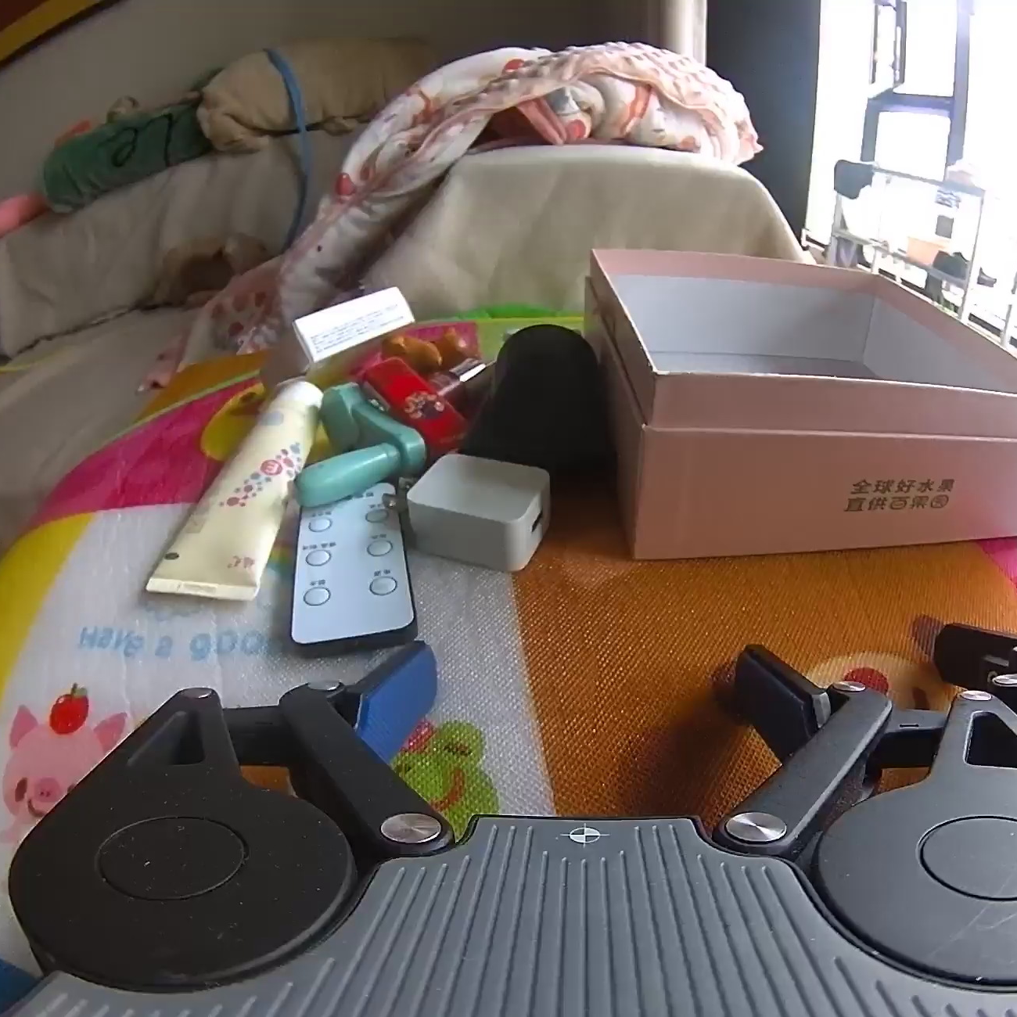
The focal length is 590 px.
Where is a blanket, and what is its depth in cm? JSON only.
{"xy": [578, 669], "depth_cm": 16.4}
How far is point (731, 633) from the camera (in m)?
0.175
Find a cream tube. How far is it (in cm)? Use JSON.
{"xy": [221, 548], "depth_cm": 17.9}
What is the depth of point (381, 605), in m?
0.171
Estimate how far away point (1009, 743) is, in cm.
7.0
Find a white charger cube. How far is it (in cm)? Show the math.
Location: (473, 510)
Opposite edges: (407, 498), (547, 524)
Span in the image = sqrt((547 - 407)^2 + (524 - 498)^2) = 142 px
Real span ≈ 4.9 cm
Distance from the camera = focal length * real span / span in the image = 590 * 4.9 / 142 = 20.4 cm
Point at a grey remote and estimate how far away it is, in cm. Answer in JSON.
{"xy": [352, 580], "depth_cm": 17.9}
